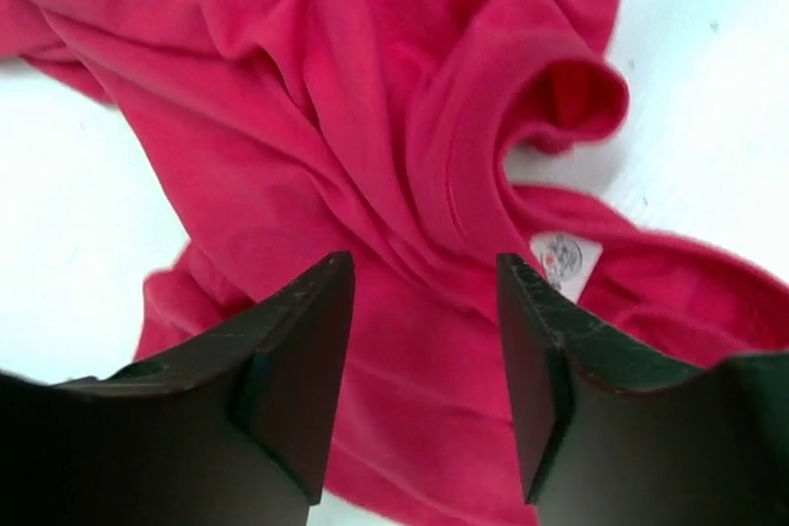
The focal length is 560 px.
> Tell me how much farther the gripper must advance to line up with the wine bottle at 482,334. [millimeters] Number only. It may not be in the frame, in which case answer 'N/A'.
N/A
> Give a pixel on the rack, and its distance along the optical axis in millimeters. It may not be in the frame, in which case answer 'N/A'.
N/A
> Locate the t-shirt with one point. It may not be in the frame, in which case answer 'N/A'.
339,39
